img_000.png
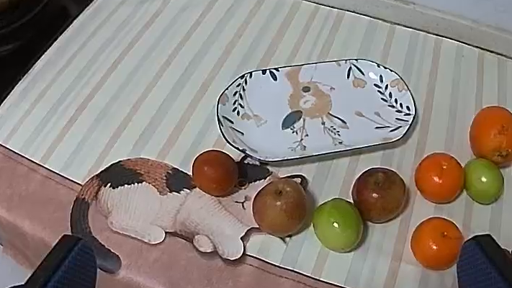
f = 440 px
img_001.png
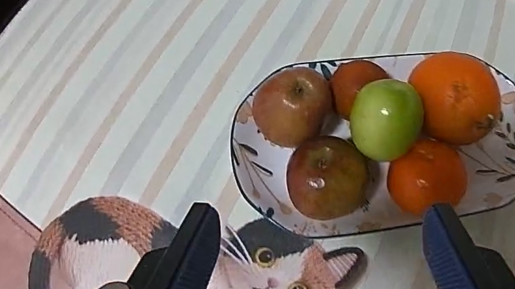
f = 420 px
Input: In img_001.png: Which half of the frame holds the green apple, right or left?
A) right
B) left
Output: A)
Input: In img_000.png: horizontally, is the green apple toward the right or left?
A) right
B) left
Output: A)
